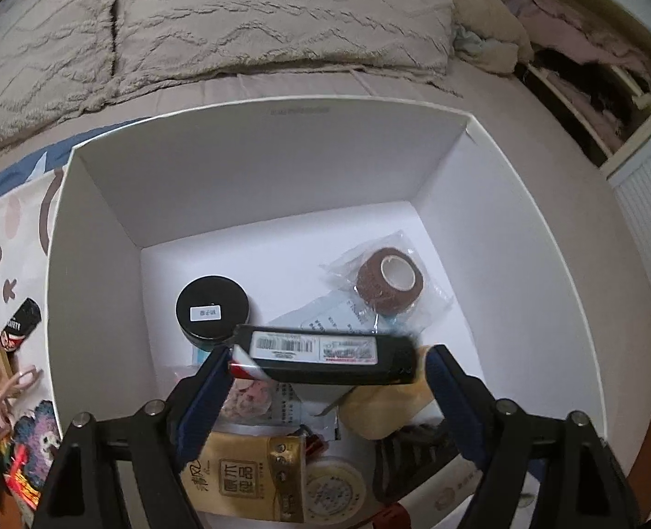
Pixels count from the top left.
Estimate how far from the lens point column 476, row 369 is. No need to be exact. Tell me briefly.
Looks like 212mm.
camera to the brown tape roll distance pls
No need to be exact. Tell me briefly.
About 195mm from the camera.
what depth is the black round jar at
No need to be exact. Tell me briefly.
Around 167mm.
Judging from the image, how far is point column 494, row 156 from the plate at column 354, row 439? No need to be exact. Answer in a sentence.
I can't see the plate here.
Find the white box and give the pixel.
column 248, row 178
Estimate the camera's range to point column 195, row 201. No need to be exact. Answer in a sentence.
It's about 176mm away.
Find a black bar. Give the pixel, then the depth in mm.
column 325, row 358, 103mm
